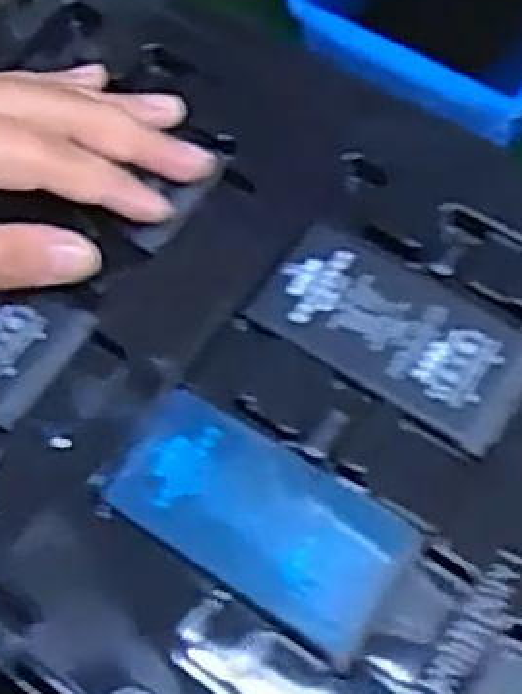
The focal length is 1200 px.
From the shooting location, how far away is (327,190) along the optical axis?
15.93 inches

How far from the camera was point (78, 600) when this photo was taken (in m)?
0.354

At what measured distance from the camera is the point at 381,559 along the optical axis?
354 millimetres

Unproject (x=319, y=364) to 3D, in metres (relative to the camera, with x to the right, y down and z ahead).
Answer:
(0.018, 0.005, 0.378)

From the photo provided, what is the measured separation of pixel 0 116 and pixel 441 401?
16.0 centimetres

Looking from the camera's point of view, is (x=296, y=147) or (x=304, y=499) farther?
(x=296, y=147)

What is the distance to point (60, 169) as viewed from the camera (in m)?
0.364

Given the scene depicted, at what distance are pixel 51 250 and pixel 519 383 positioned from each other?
0.489 ft

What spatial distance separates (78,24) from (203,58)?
0.050 meters

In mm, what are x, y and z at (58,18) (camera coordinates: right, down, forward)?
(-75, -121, 432)

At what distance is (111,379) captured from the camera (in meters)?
0.377

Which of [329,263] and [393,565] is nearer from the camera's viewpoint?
[393,565]

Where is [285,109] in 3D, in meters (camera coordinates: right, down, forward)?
(0.008, -0.083, 0.415)

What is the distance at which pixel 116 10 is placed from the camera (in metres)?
0.424

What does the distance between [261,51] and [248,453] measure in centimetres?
14.5

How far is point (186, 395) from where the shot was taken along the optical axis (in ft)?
1.225

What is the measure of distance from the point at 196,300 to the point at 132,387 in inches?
1.42

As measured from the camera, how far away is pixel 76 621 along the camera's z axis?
352 millimetres

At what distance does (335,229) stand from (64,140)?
9.3 centimetres

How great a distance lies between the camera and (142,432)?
369mm
